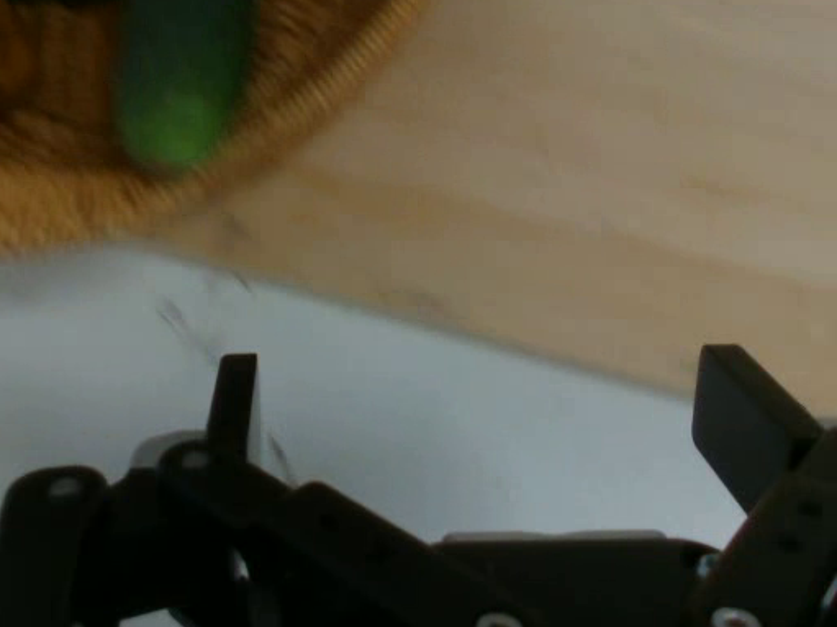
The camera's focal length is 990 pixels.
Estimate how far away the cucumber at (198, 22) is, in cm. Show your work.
Real size ≈ 3.9 cm
Edge pixels: (125, 16), (252, 28)
Size in the image = √((252 - 125)² + (28 - 16)²) = 128 px
Distance from the camera = focal length × real size / size in the image = 990 × 3.9 / 128 = 30.2 cm
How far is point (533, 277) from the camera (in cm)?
34.3
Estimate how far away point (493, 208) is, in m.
0.351
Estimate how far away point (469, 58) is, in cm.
36.6
